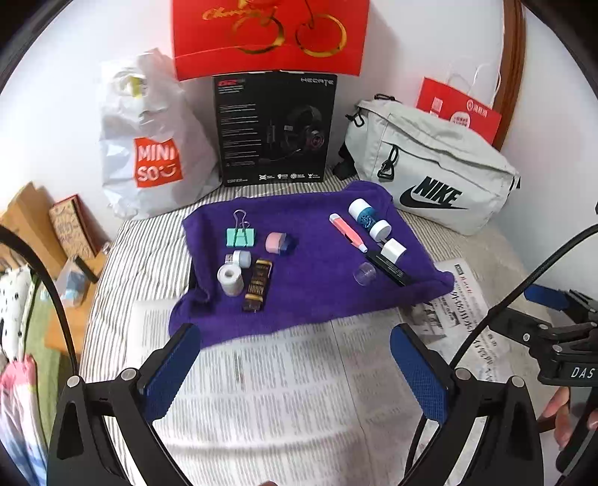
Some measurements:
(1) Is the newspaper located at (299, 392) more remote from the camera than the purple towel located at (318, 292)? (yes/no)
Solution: No
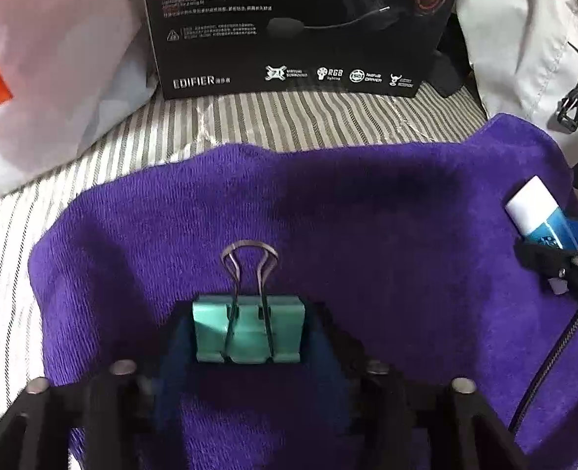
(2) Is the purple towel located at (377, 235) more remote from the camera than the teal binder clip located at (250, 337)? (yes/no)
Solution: Yes
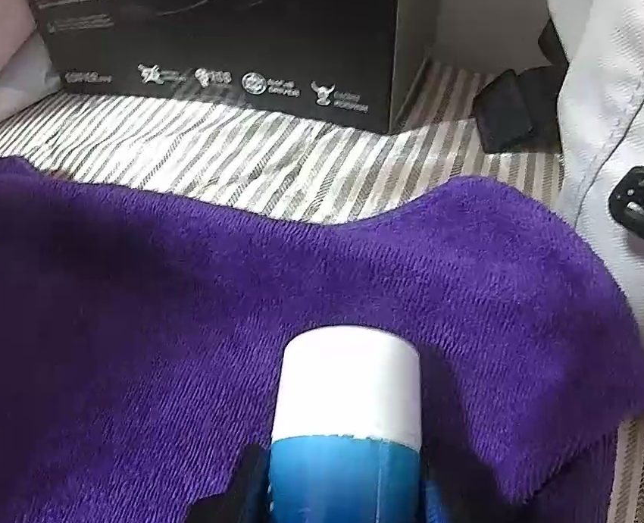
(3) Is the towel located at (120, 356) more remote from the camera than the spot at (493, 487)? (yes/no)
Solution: Yes
